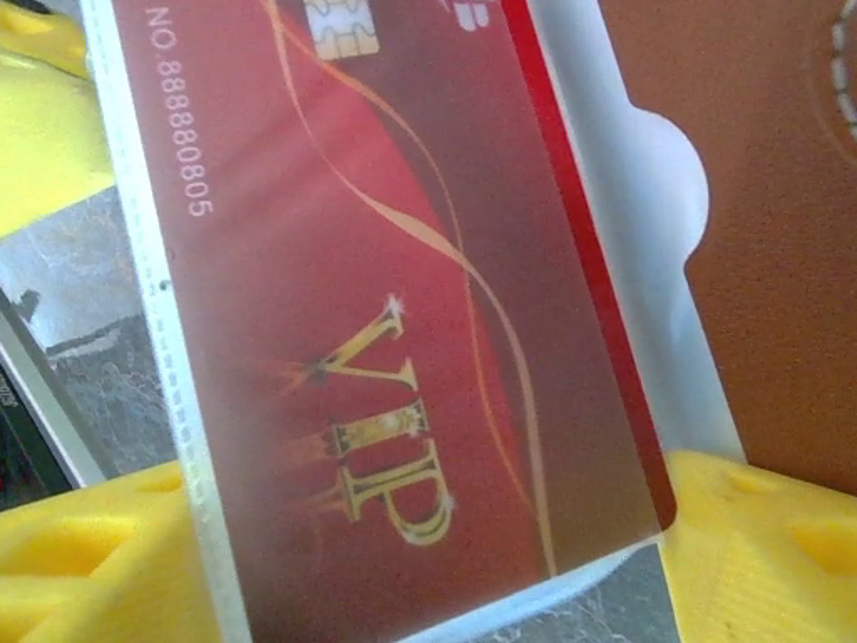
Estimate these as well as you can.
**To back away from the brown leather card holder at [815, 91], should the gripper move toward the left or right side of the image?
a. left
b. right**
a

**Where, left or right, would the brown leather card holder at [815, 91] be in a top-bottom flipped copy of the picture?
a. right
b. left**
a

